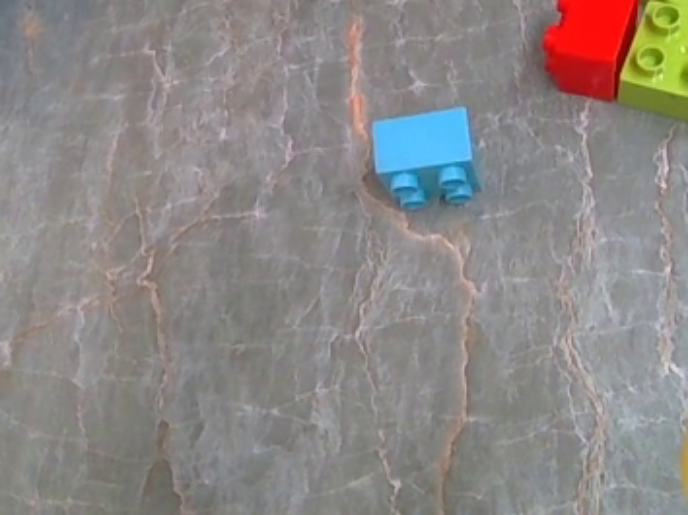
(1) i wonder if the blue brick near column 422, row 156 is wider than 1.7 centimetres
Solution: yes
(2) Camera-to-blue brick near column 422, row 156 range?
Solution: approx. 25.1 centimetres
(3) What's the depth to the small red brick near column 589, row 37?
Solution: approx. 24.9 centimetres
